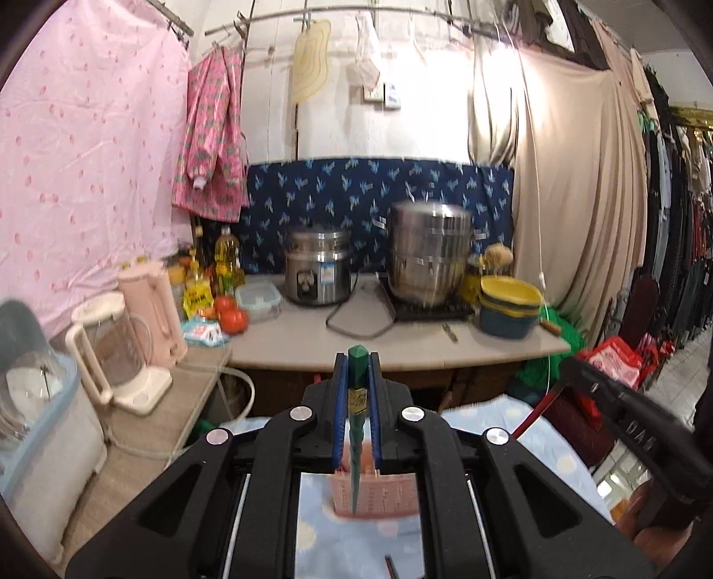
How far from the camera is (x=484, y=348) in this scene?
739mm

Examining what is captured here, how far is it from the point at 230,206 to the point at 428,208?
76.9cm

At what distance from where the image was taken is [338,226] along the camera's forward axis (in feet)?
3.387

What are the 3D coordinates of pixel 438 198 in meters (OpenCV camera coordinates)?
(0.349, -0.387, 1.095)

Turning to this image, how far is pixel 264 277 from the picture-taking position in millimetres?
1209

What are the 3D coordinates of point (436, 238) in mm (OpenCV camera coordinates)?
(232, -149, 774)

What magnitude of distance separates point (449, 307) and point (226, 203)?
948mm

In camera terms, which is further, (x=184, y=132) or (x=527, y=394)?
(x=527, y=394)

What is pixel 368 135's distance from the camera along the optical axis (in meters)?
1.091

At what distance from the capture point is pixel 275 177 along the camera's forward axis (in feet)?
3.403

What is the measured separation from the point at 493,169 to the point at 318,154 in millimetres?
791

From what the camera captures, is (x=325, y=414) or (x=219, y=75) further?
(x=219, y=75)

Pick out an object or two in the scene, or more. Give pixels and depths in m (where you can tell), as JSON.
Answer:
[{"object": "grey counter", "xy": [401, 348], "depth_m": 0.745}, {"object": "pink perforated basket", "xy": [388, 495], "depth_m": 0.288}, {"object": "light blue spotted cloth", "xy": [510, 425]}, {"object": "tall steel steamer pot", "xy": [430, 254], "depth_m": 0.796}, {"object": "rice cooker", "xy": [319, 276], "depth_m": 0.898}, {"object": "green chopstick", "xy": [358, 401]}]

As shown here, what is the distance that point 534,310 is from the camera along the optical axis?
70.7 centimetres

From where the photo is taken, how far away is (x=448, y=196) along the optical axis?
1.088m

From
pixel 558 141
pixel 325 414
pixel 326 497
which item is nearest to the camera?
pixel 325 414

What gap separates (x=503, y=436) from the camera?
0.060 meters

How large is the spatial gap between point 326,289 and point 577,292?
1215 mm
